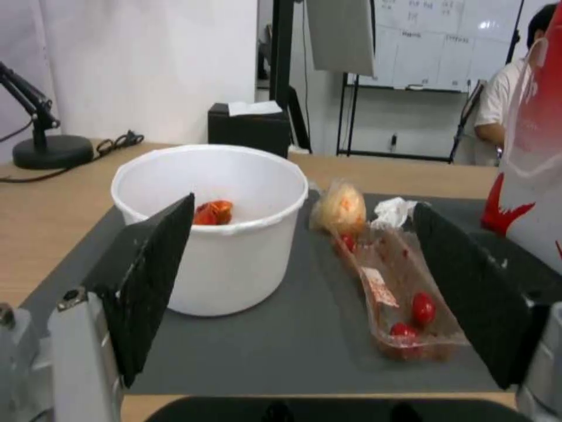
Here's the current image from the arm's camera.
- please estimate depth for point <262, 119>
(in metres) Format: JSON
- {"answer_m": 0.688}
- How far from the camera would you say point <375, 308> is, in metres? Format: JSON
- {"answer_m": 0.294}
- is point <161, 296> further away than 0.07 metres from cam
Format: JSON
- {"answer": true}
